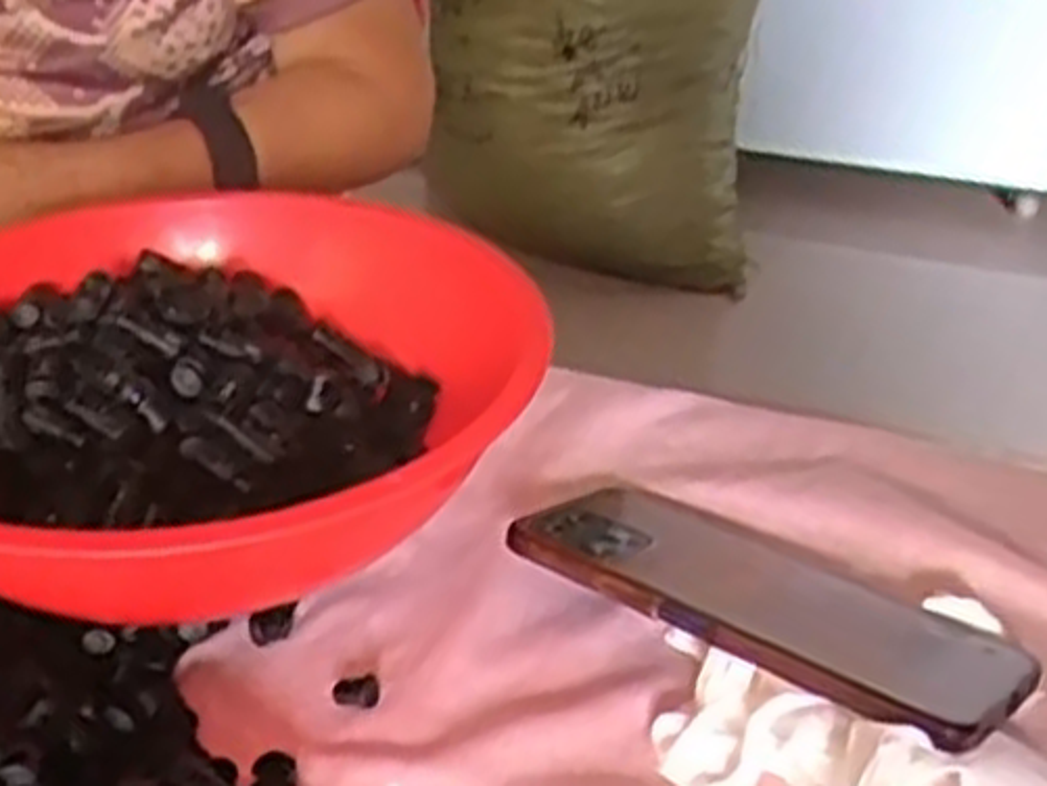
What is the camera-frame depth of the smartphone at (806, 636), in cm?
47.3
